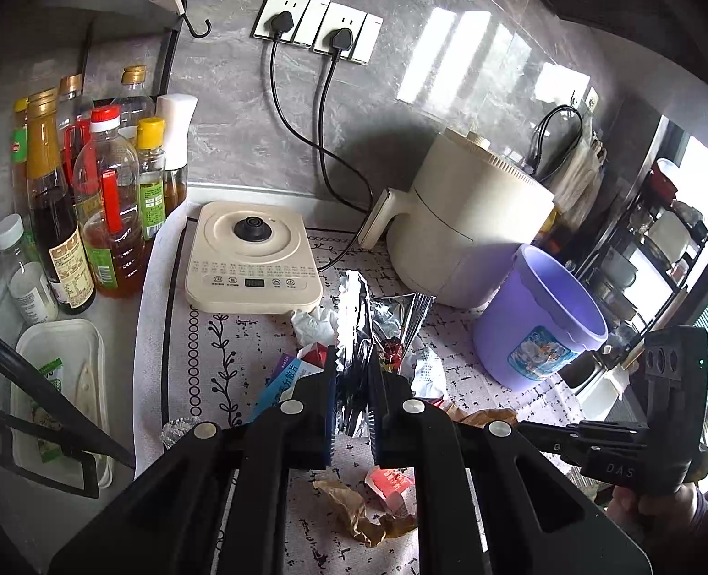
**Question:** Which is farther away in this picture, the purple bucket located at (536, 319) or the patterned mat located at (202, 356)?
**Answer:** the purple bucket

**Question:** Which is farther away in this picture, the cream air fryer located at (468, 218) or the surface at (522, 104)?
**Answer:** the surface at (522, 104)

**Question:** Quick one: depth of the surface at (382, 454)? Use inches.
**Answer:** 2.7 inches

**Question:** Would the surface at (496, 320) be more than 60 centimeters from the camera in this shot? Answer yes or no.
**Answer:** no

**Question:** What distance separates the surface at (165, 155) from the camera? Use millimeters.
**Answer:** 269 millimeters

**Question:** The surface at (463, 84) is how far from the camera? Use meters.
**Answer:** 0.394 meters

